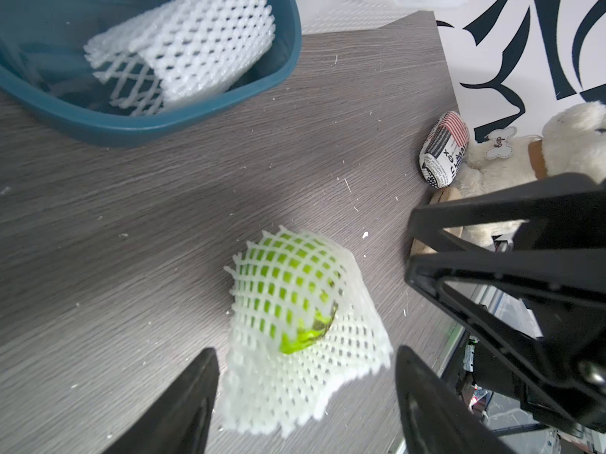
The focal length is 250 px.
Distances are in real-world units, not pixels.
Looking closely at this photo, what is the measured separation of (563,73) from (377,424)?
60.6cm

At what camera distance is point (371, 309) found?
15.6 cm

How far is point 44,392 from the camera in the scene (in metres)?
0.128

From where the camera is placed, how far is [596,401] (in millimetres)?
93

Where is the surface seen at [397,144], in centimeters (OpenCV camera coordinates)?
(13.2, -10.8, 35.1)

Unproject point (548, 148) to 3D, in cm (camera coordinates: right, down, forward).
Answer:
(33.3, -10.0, 34.1)

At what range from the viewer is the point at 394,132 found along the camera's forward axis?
0.346 metres

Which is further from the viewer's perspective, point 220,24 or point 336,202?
point 336,202

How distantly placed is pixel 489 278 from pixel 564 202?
5.8cm

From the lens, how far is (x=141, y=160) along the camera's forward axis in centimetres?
16.0

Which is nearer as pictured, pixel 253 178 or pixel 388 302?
pixel 253 178

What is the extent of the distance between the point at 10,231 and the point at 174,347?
0.102 m

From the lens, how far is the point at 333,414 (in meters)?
0.242

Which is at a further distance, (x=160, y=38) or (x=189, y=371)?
(x=160, y=38)

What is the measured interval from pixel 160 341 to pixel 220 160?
0.122 m

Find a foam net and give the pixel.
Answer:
(301, 377)

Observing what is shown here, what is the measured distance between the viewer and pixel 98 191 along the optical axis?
0.146m

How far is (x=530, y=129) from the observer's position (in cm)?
49.4
